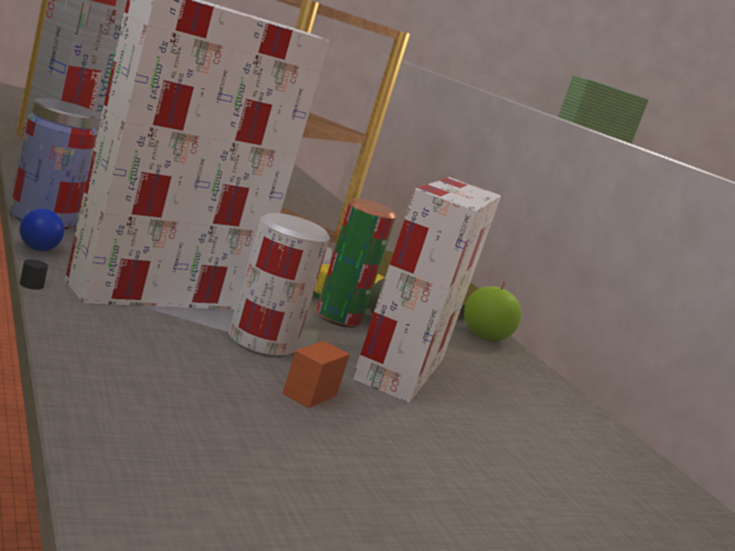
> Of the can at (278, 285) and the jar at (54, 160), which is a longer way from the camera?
The jar.
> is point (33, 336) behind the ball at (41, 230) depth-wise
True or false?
False.
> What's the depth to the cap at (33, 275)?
77.4 centimetres.
